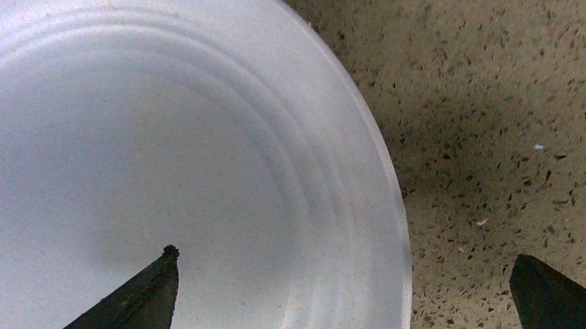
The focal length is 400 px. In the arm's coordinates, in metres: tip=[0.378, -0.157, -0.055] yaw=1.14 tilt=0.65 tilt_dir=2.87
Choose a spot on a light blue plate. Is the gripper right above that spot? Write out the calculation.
Light blue plate: pixel (137, 132)
Spot straight below the gripper: (344, 256)
Gap right in the image ≈ -0.076 m
Gap up in the image ≈ 0.042 m
Image right, in the arm's axes = (cos(yaw), sin(yaw)) = (cos(1.14), sin(1.14)) = (0.418, 0.909)
Image up, in the arm's axes = (-sin(yaw), cos(yaw)) = (-0.909, 0.418)
Move = gap right × image right + gap up × image up = -0.076 × (0.418, 0.909) + 0.042 × (-0.909, 0.418) = (-0.070, -0.052) m
Goal = tip + move = (0.378, -0.157) + (-0.070, -0.052) = (0.308, -0.209) m
Length of the move = √((-0.070)² + (-0.052)²) = 0.087 m
Lined up (within 0.02 m)? 0.087 ≥ 0.02, so no
